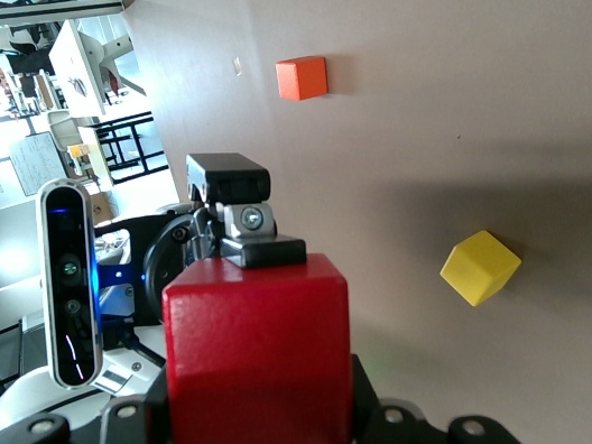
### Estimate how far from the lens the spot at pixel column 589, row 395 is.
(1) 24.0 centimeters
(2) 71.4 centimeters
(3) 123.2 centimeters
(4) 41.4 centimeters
4

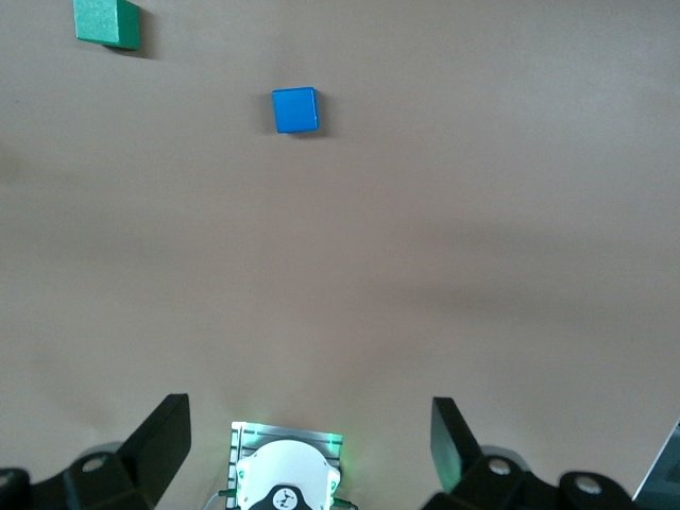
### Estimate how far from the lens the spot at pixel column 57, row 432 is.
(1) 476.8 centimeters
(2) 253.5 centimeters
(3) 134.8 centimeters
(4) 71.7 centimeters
4

